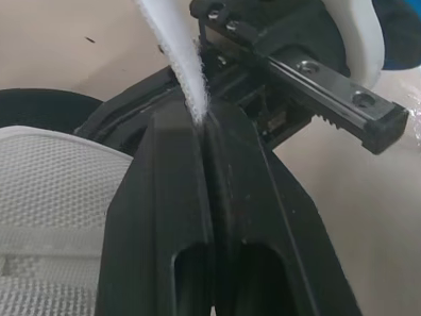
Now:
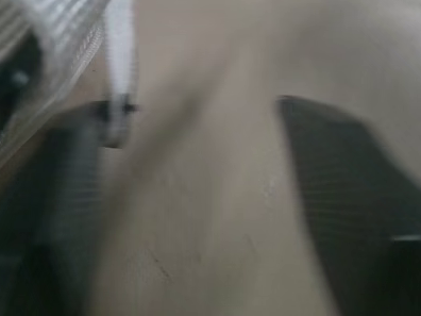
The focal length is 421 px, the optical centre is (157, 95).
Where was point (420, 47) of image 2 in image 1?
[402, 193]
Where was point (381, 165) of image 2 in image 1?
on the gripper
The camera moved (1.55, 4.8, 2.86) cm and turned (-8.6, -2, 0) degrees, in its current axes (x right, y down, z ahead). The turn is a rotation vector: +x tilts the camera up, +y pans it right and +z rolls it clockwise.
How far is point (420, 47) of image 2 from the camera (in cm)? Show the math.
Match in image 1: (402, 193)
Lens distortion: small
Without the rotation = (402, 193) rotated by (8.6, 2, 0) degrees = (416, 130)
Shift in y = 130 − 47 = 83 px
Pixels from centre = 130 − 95 = 35 px
Depth = (focal length × move down − pixels from centre × move ahead) / shift = (421 × 4.8 − 35 × 2.86) / 83 = (2020.8 − 100.1) / 83 = 1920.7 / 83 = 23.1 cm
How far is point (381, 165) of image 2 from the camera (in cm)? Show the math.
Match in image 1: it moves with the camera, so can't triangulate
Estimated depth ≈ 7.2 cm
